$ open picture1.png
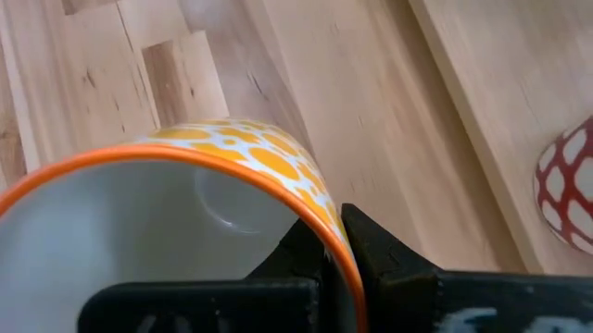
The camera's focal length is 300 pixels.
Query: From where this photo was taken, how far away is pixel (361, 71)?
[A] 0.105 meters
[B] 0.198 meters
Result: [B] 0.198 meters
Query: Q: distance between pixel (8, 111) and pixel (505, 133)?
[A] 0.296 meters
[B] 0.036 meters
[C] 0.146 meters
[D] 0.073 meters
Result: [A] 0.296 meters
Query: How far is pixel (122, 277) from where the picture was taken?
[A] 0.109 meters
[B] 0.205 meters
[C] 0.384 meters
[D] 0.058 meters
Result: [A] 0.109 meters
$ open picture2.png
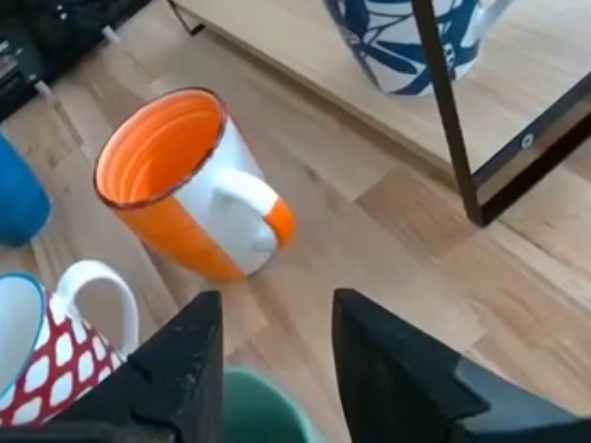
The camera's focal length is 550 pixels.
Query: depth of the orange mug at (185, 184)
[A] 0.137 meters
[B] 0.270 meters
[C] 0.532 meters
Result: [B] 0.270 meters
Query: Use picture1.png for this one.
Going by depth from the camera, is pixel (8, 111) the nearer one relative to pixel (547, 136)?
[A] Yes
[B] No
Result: [B] No
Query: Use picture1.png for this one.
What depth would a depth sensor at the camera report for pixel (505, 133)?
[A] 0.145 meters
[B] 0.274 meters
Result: [A] 0.145 meters
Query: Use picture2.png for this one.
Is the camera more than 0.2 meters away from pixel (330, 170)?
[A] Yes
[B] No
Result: [A] Yes
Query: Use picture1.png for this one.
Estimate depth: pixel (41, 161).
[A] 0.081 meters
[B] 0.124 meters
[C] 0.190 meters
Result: [C] 0.190 meters
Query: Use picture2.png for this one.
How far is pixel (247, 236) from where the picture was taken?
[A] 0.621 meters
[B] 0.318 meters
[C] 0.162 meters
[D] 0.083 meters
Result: [B] 0.318 meters
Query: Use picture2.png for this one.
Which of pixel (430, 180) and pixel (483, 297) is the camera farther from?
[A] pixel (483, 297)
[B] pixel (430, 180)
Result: [B] pixel (430, 180)
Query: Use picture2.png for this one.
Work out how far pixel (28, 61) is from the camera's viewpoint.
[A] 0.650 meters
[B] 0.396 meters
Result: [A] 0.650 meters
